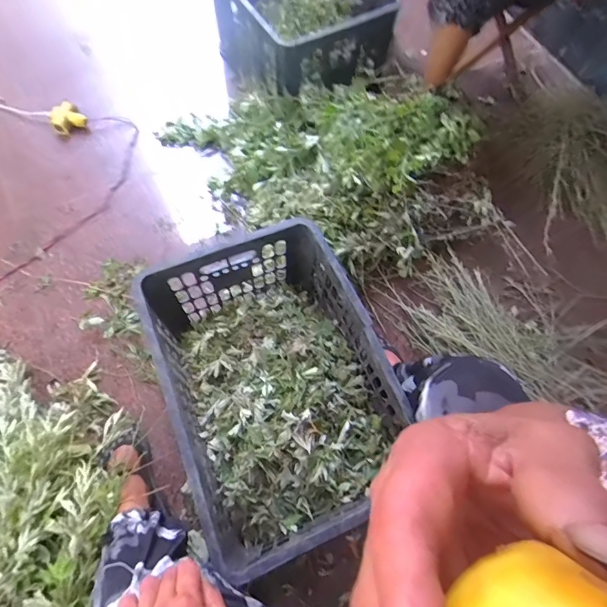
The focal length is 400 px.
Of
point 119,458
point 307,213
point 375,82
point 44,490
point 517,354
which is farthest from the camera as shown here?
point 375,82

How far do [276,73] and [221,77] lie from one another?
498 millimetres

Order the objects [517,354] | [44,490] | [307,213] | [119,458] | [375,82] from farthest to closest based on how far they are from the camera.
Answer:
[375,82] > [307,213] > [517,354] > [119,458] > [44,490]

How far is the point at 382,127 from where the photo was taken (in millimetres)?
1005

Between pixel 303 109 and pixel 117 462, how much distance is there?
3.210 ft

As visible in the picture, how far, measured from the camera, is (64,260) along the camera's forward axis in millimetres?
1012

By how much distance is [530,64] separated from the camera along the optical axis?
4.682 ft

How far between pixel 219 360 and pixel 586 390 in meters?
0.760

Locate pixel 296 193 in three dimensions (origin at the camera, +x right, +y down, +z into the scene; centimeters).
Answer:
(-1.9, -27.5, 101.0)

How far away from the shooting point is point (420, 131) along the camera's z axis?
100.4 centimetres

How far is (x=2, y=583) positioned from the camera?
59.9cm

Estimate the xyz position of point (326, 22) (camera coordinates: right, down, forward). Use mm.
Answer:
(69, -844, 1218)

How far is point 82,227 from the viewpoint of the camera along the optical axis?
1033mm

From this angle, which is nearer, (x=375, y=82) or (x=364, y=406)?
(x=364, y=406)

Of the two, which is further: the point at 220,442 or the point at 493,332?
the point at 493,332

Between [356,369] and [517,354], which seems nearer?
[356,369]

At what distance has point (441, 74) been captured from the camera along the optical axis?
1094 mm

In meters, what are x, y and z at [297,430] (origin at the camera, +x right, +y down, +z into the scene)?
(-0.010, 0.214, 0.682)

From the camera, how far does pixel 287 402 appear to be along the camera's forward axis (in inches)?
27.53

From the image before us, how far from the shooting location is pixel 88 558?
0.615 m

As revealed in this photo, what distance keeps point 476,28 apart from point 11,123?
129.7cm

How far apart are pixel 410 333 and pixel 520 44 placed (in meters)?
1.184

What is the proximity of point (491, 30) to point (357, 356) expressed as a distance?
1.237 metres
